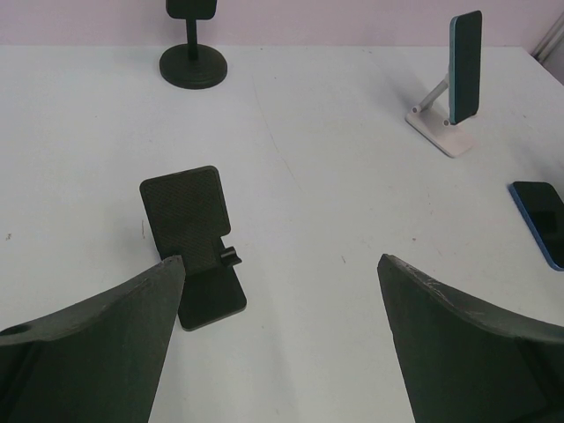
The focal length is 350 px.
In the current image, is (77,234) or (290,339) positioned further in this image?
(77,234)

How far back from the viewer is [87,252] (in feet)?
1.25

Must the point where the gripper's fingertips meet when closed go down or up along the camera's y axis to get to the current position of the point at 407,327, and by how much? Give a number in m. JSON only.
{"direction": "down", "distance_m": 0.020}

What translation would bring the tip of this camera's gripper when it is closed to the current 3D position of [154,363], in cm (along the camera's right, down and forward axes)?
(-4.2, 3.3, -3.4)

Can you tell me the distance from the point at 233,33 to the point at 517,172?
547mm

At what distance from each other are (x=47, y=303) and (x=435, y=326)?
1.259 feet

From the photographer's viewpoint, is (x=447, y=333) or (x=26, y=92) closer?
(x=447, y=333)

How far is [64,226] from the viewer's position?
395 mm

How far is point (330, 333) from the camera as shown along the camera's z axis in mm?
369

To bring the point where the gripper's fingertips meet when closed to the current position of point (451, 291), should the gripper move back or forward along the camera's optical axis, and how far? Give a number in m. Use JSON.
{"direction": "back", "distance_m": 0.050}

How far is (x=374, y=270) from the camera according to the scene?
420mm

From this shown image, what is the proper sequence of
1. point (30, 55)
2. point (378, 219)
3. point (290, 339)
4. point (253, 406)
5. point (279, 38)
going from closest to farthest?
point (253, 406) → point (290, 339) → point (378, 219) → point (30, 55) → point (279, 38)

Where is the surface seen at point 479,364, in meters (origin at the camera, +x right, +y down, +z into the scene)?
(0.041, 0.031, 0.072)

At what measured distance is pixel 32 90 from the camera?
1.664 feet

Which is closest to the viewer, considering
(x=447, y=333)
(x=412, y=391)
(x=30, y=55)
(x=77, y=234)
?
(x=447, y=333)

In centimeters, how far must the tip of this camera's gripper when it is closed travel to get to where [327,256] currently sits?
28.0

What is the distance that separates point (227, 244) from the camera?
41.2 centimetres

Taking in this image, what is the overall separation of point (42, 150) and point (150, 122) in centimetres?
14.2

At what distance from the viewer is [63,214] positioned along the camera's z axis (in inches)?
15.85

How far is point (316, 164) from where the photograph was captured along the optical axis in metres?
0.51

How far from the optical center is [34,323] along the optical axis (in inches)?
3.15

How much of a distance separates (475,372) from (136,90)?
58.8 cm

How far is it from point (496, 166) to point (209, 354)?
52.2 cm

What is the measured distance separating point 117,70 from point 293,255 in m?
0.43

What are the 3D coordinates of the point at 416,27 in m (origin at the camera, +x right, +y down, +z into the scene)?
(0.271, -0.384, 0.702)

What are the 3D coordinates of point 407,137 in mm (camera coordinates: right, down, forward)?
(202, -126, 566)
